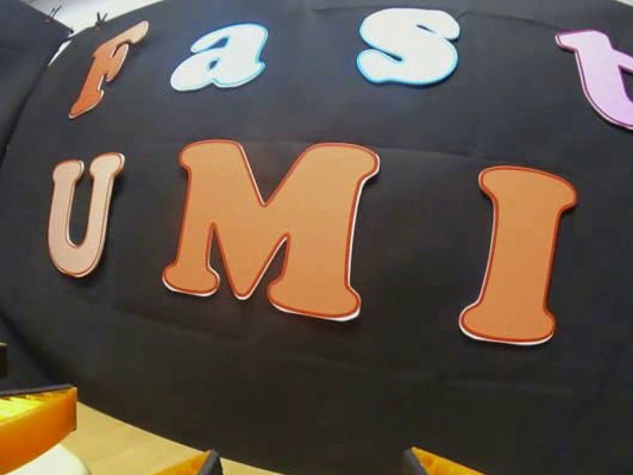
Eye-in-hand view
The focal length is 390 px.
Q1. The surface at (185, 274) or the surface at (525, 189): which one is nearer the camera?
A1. the surface at (525, 189)

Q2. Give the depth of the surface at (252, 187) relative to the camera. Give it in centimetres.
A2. approximately 63.5 cm

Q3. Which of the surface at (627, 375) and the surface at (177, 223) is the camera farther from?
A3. the surface at (177, 223)

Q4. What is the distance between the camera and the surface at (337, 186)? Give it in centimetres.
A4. approximately 58.8 cm

